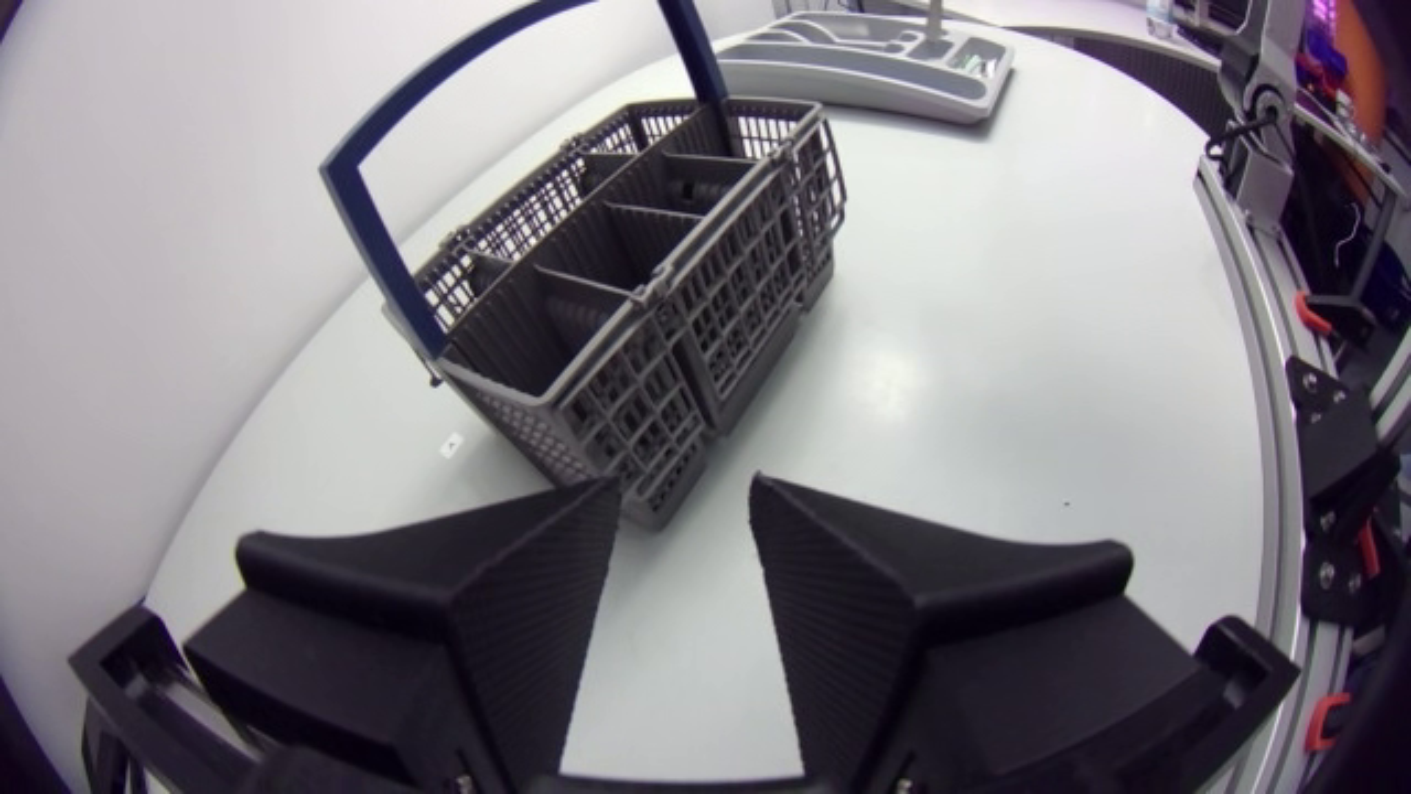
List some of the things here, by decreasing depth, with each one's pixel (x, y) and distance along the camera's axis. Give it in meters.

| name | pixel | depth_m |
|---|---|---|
| gray plastic tray | [889, 65] | 0.469 |
| gray plastic cutlery basket | [644, 252] | 0.246 |

